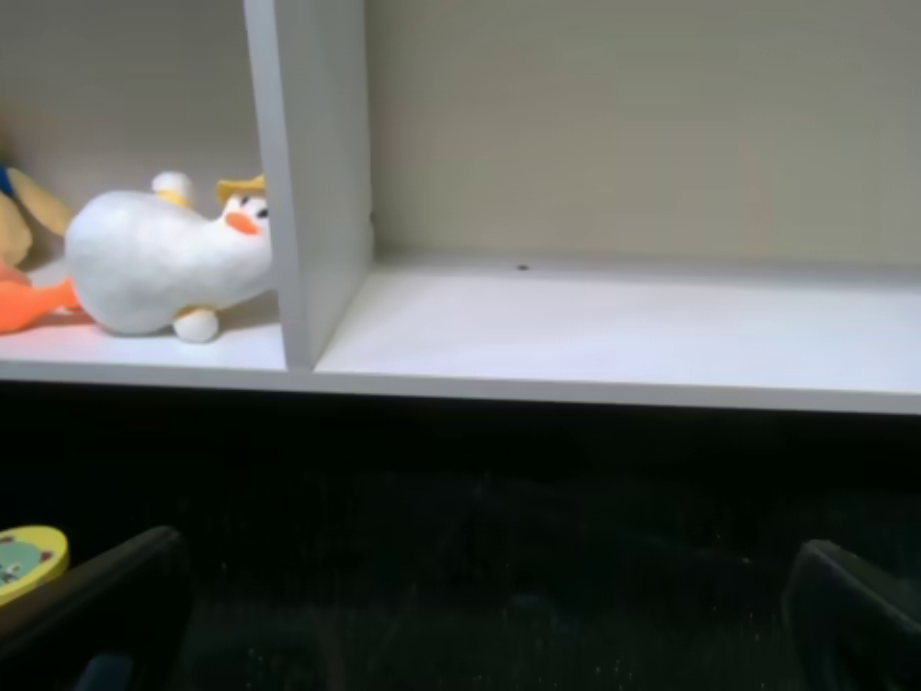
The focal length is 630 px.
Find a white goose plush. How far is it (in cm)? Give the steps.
Pixel: (167, 265)
Endpoints: (119, 333), (125, 192)
Size in pixels = sqrt((125 - 119)^2 + (333 - 192)^2) = 141 px
Physical size: about 7.6 cm
Distance from the camera = focal length * physical size / size in pixels = 630 * 7.6 / 141 = 34.0 cm
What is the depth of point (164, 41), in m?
0.40
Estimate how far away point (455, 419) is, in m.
0.45
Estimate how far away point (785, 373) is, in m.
0.32
